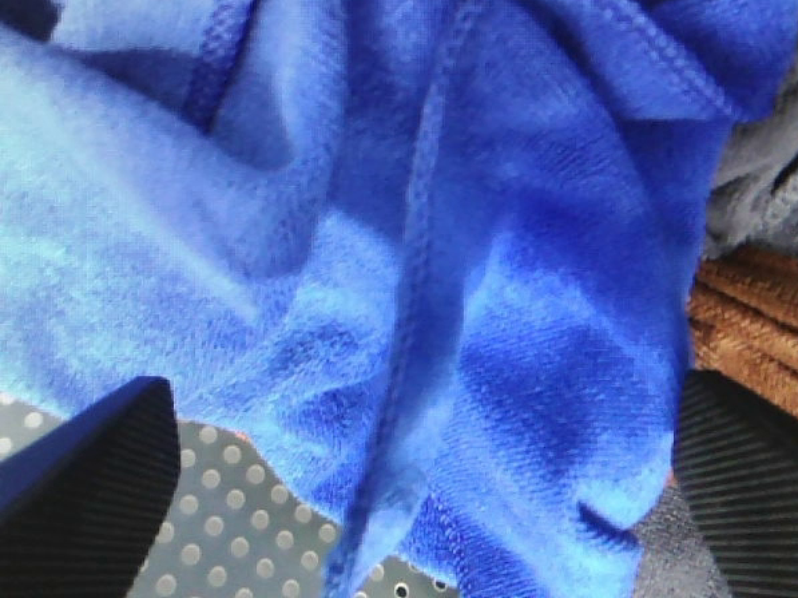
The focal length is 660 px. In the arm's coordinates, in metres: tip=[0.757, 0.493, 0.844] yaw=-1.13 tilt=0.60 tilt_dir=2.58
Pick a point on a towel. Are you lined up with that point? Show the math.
Towel: pixel (376, 200)
Where the gripper would land if it went straight down: (424, 421)
Gap right in the picture ≈ -0.028 m
Gap up in the picture ≈ 0.023 m
Picture right, in the arm's axes = (cos(yaw), sin(yaw)) = (cos(-1.13), sin(-1.13)) = (0.427, -0.904)
Picture up, in the arm's axes = (-sin(yaw), cos(yaw)) = (0.904, 0.427)
Move = gap right × picture right + gap up × picture up = -0.028 × (0.427, -0.904) + 0.023 × (0.904, 0.427) = (0.009, 0.035) m
New position = tip + move = (0.757, 0.493) + (0.009, 0.035) = (0.766, 0.528) m
Length of the move = √(0.009² + 0.035²) = 0.036 m
Lined up (within 0.02 m)? 0.036 ≥ 0.02, so no
